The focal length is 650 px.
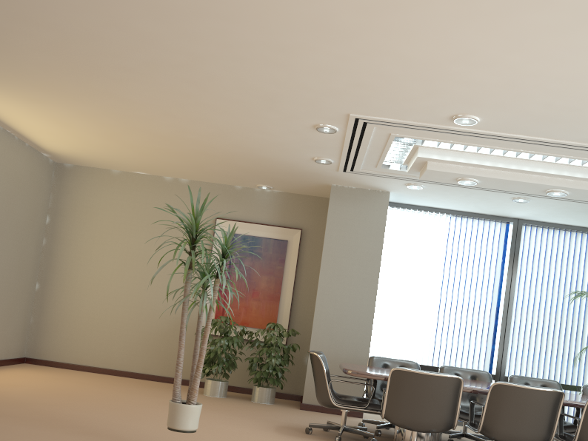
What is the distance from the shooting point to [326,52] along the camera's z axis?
478cm

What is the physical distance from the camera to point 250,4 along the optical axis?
13.9 ft

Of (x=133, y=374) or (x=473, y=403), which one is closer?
(x=473, y=403)

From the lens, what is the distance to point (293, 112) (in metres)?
6.18

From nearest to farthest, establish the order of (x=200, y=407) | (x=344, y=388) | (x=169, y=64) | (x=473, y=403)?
(x=200, y=407)
(x=169, y=64)
(x=473, y=403)
(x=344, y=388)

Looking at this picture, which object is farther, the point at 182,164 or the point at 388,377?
the point at 182,164

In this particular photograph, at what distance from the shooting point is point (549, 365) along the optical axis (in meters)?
9.22

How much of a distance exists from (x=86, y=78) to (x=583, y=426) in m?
5.40

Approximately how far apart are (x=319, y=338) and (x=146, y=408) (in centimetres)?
262

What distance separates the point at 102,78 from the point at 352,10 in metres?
2.75

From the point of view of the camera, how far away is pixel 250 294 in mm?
9564

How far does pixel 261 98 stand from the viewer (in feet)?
19.4

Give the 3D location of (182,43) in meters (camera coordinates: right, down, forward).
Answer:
(-0.82, -1.29, 4.96)

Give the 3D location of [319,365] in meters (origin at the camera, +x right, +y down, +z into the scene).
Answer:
(0.26, 1.46, 6.45)

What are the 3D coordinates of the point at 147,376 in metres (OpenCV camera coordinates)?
(-2.15, 2.29, 9.42)

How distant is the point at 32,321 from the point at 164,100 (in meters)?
4.97

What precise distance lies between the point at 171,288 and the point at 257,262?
4.38 ft

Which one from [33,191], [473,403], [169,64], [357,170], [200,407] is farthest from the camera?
[33,191]

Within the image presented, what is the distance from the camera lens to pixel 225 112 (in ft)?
21.2

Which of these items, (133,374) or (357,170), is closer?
(357,170)

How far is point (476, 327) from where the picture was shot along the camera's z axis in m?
9.30

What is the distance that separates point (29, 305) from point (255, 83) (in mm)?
5824

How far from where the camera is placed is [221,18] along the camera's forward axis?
14.7 feet
